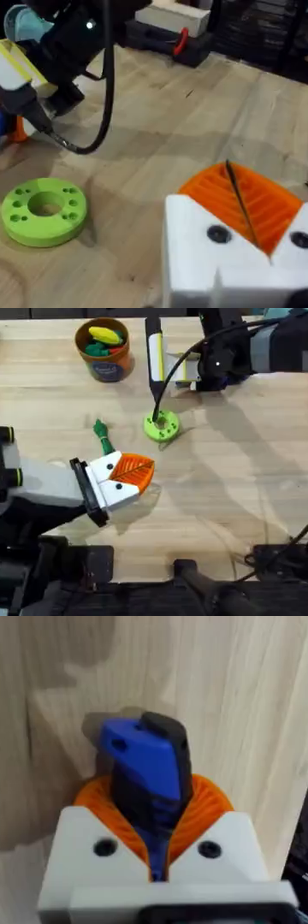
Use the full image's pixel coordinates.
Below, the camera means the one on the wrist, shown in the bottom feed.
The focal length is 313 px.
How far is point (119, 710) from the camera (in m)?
0.180
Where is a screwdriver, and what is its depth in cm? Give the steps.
Location: (146, 783)
Opposite edges: (115, 803), (190, 789)
Apparent span = √((190 − 115)² + (803 − 789)²) = 76 px
Physical span ≈ 4.2 cm
Depth = focal length × physical span ÷ apparent span = 313 × 4.2 ÷ 76 = 17.3 cm
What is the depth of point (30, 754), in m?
0.158
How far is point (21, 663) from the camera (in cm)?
14.0
